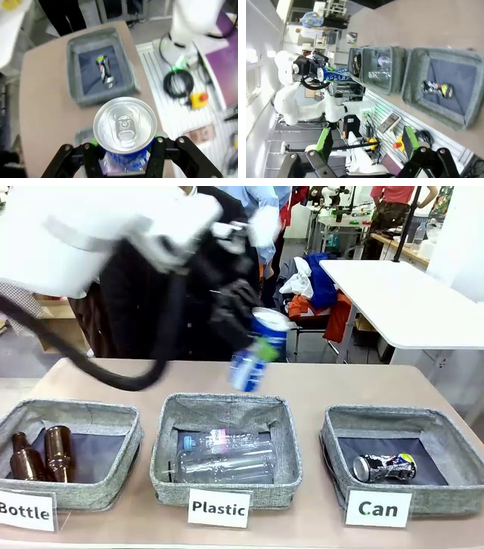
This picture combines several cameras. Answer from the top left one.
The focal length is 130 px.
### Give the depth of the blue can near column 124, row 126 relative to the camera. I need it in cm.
10.3 centimeters

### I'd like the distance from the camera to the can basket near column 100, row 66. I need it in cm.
50.5 centimeters

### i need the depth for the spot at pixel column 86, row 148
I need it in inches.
4.0 inches

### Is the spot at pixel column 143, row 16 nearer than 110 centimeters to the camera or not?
No

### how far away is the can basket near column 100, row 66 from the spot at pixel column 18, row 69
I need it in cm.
171.1 centimeters

